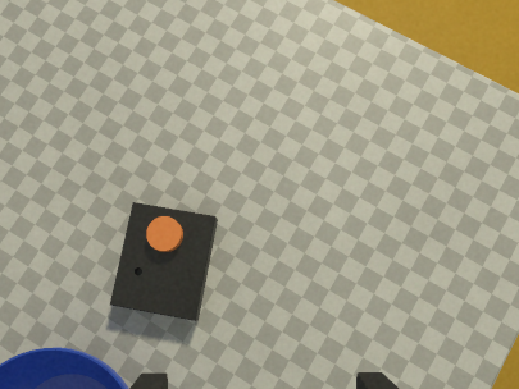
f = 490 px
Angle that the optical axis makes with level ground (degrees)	77
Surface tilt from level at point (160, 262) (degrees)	0
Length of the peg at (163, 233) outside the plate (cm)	0.7
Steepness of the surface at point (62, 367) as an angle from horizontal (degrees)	44
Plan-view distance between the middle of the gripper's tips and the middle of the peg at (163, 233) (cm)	9.3
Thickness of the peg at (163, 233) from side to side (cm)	2.0
